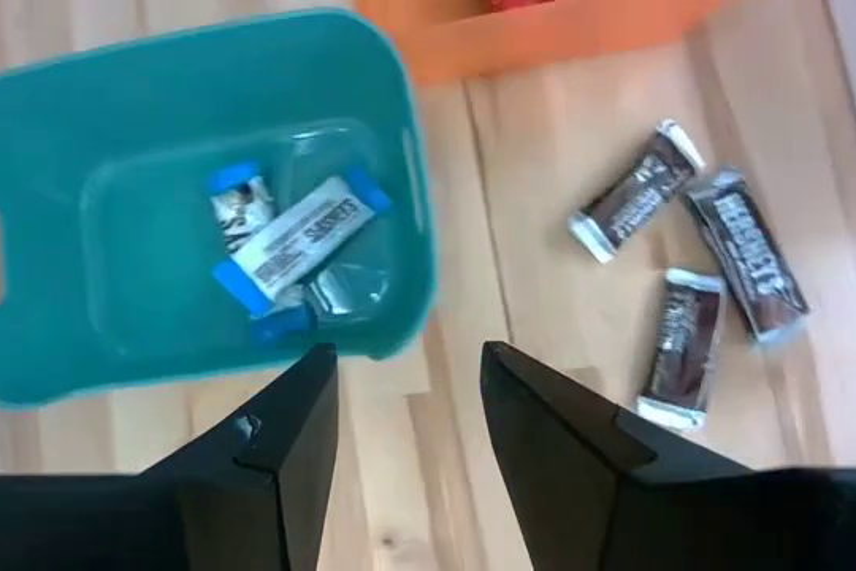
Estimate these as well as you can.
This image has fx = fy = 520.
Query: how far sideways is the dark brown candy bar located at (734,229) from the tool tip
Result: right 16.4 centimeters
Query: What's the camera's distance to the teal tray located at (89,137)?
Result: 26.4 centimeters
Query: If the gripper moves 10 centimeters in the direction it points, is it still short of the dark brown candy bar located at (734,229), or not? Return a boolean.
Result: true
Query: Give the vertical distance between the gripper's pointing direction and the teal tray in the hand-mounted camera view.
Result: up 3.3 centimeters
